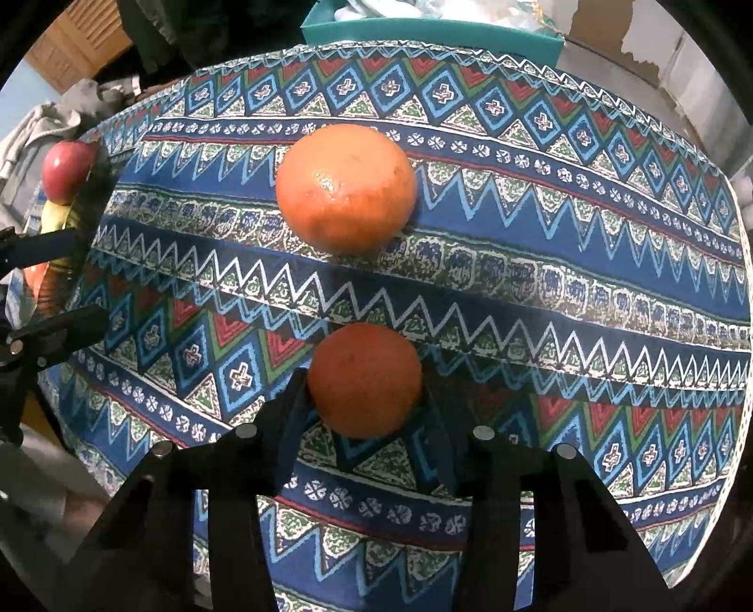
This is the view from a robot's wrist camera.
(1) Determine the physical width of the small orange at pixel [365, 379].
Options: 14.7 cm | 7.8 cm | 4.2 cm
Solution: 4.2 cm
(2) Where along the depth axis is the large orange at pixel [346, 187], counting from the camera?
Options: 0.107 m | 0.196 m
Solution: 0.107 m
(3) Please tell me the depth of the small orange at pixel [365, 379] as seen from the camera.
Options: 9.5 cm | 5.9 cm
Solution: 9.5 cm
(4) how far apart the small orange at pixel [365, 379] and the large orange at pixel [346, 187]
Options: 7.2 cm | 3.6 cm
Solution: 7.2 cm
